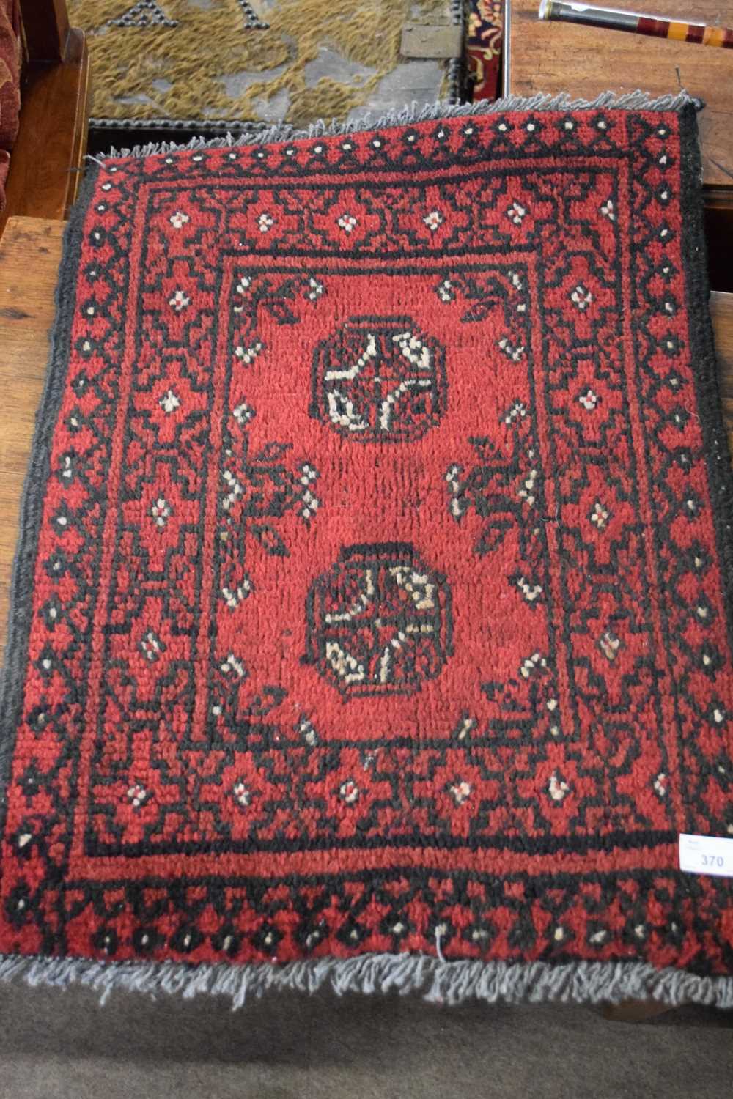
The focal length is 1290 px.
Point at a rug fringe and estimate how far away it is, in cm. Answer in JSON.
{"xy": [416, 116], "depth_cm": 151.6}
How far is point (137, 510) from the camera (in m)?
1.41
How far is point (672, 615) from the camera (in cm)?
136.1
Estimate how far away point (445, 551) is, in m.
1.39
